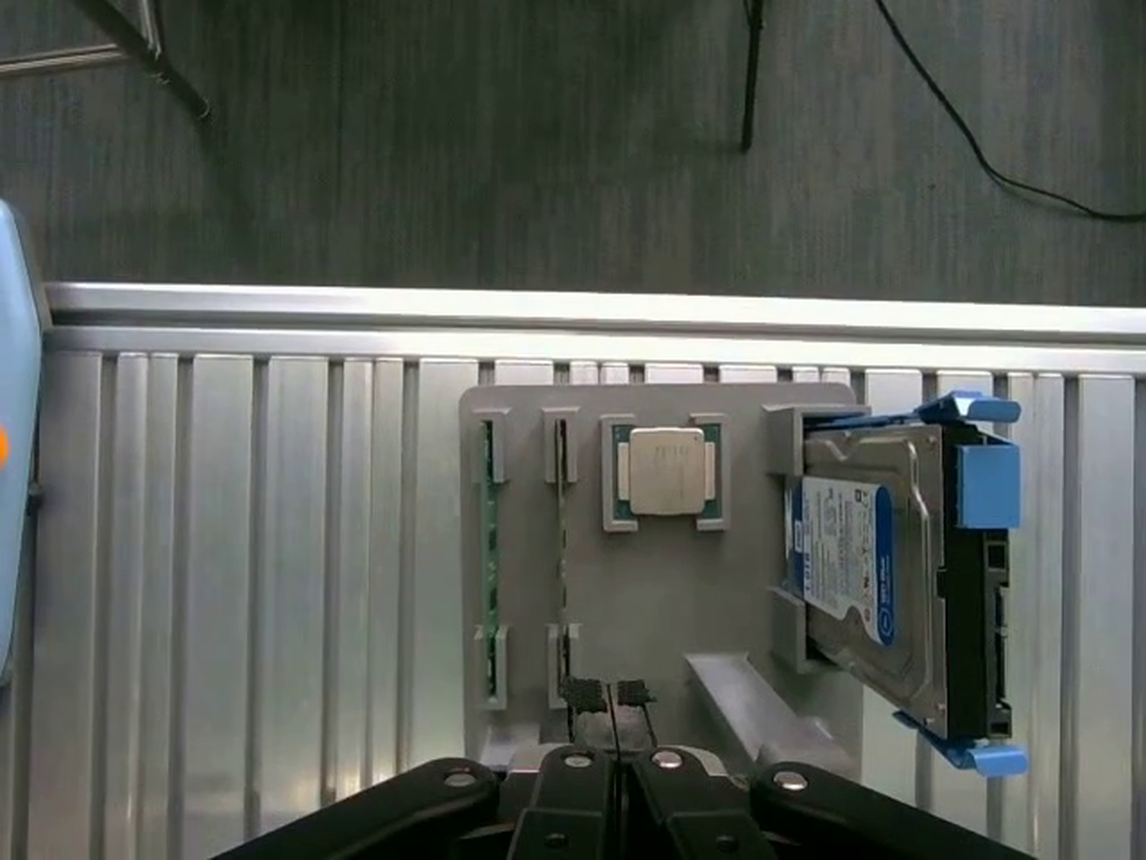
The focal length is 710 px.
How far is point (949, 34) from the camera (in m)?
1.275
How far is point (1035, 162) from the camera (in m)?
1.275
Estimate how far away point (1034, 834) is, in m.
0.378
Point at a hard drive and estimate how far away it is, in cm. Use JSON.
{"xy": [897, 583], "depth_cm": 24.7}
